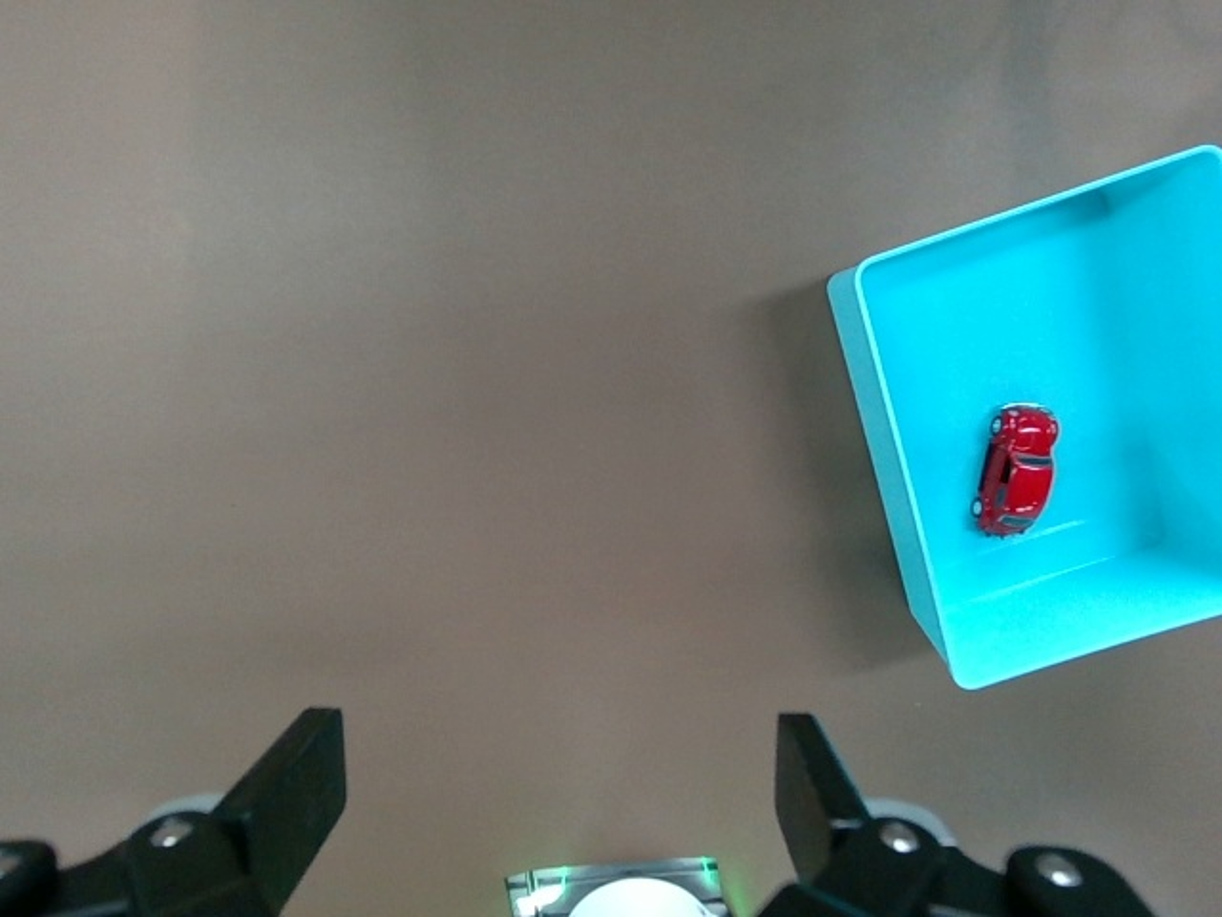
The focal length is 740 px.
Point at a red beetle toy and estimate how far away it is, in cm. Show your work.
Position in the image: (1012, 470)
Edges: (1005, 535), (1032, 406)
Span in pixels = sqrt((1032 - 1005)^2 + (535 - 406)^2) = 132 px
Actual span ≈ 10.2 cm
Depth = focal length * actual span / span in pixels = 740 * 10.2 / 132 = 57.2 cm
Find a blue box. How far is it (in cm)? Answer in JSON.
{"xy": [883, 449], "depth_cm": 53.0}
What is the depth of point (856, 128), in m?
0.531
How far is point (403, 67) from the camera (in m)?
0.522
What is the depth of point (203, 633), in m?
0.606
